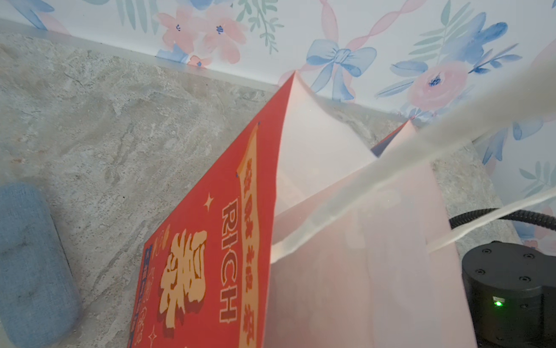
Okay, the surface at (x=447, y=13) versus the paper bag at pixel (x=201, y=259): which one's closer to the camera?
paper bag at pixel (x=201, y=259)

Depth check: is the surface at (x=122, y=173) in front of the surface at (x=215, y=326) from the camera's point of view? True or false?
false

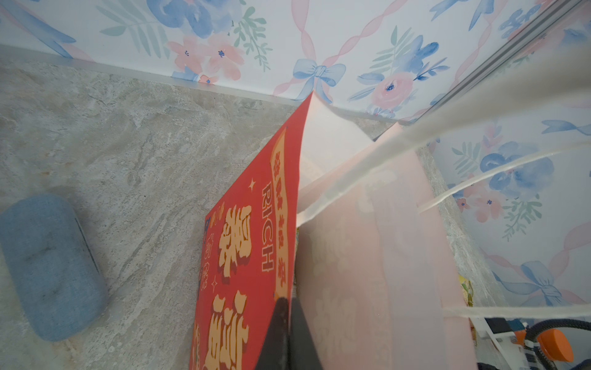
Okay, the surface at (x=153, y=304) versus the blue case at pixel (x=48, y=266): which one's closer to the camera?
blue case at pixel (x=48, y=266)

Depth check: is the surface at (x=426, y=162) in front of the surface at (x=109, y=171) from the camera's point of view? True or false?
false

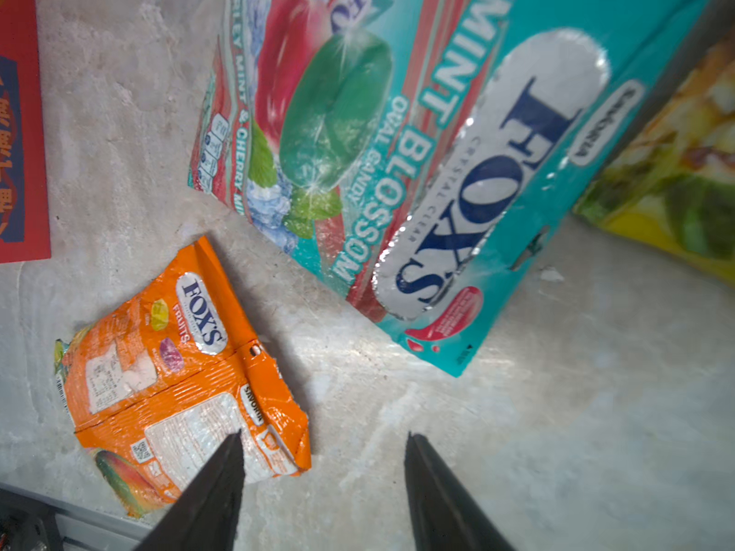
Okay, the teal Mint Blossom packet at pixel (x=432, y=166) versus the surface at (x=6, y=373): which one's closer to the camera?
teal Mint Blossom packet at pixel (x=432, y=166)

Depth check: is the surface at (x=281, y=87) in front of the surface at (x=325, y=405) from the camera's point of view? True or false?
true

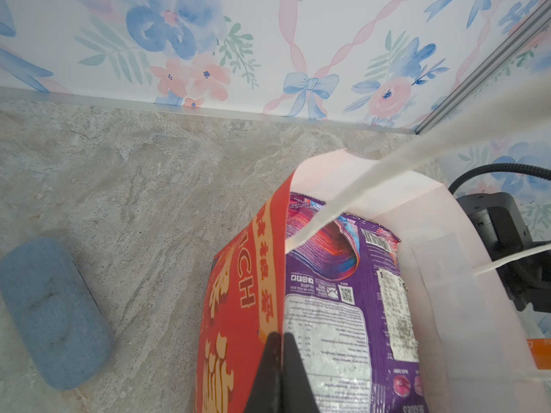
Okay, the soft blue case at pixel (x=53, y=311) versus the surface at (x=161, y=342): which one's closer to the camera?
soft blue case at pixel (x=53, y=311)

Depth check: is the surface at (x=286, y=140) in front of the surface at (x=245, y=306) from the camera's point of view? True or false?
false

